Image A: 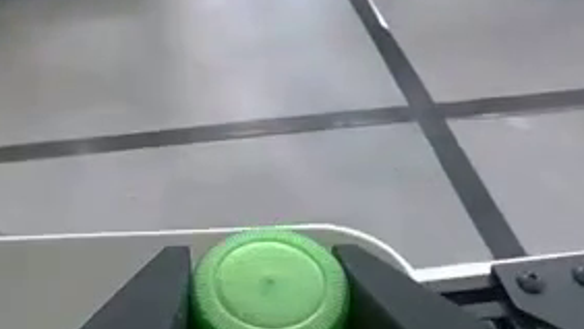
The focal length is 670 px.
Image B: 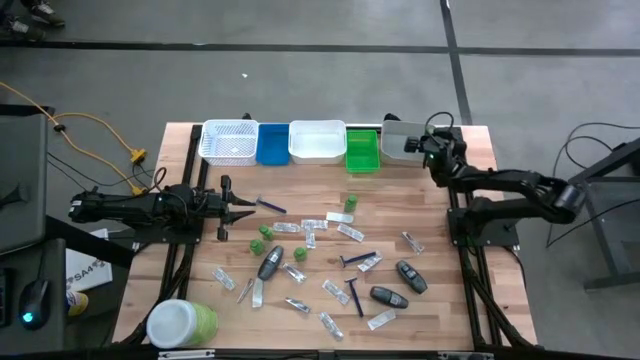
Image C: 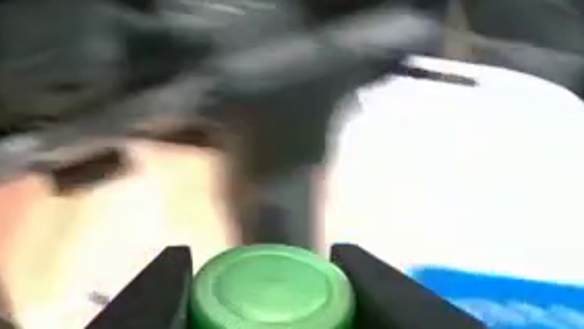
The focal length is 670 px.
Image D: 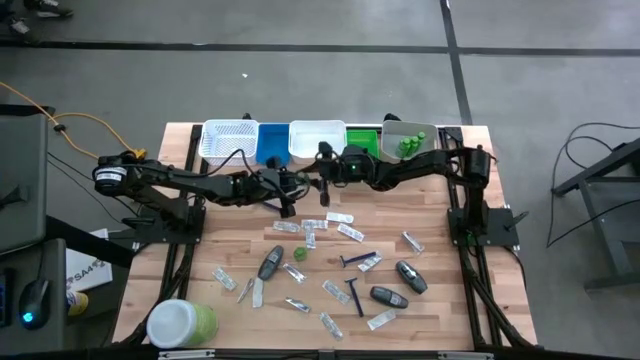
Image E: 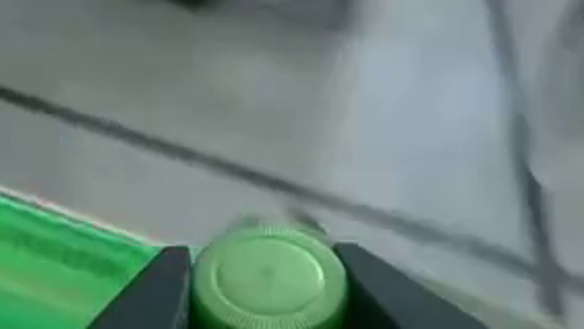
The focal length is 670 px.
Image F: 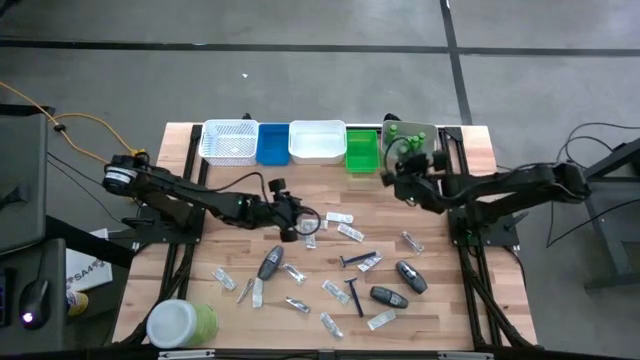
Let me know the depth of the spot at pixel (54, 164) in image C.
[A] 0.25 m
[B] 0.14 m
B

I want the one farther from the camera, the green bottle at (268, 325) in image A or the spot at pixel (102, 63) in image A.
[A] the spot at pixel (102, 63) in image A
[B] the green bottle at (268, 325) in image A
A

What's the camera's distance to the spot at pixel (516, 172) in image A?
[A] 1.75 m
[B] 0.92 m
A

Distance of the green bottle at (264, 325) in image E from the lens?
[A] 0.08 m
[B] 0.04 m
A

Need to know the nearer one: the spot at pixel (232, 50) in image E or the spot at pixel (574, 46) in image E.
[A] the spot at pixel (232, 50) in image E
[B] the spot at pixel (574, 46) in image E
A

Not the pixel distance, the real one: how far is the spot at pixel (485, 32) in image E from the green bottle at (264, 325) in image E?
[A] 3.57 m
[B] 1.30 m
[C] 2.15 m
A

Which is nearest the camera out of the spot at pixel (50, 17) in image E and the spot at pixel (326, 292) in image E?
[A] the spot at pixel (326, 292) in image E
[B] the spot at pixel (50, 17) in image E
A

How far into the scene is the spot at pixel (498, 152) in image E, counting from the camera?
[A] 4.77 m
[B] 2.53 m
B

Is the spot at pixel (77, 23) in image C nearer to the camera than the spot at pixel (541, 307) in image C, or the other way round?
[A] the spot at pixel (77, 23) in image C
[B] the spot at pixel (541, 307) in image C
A

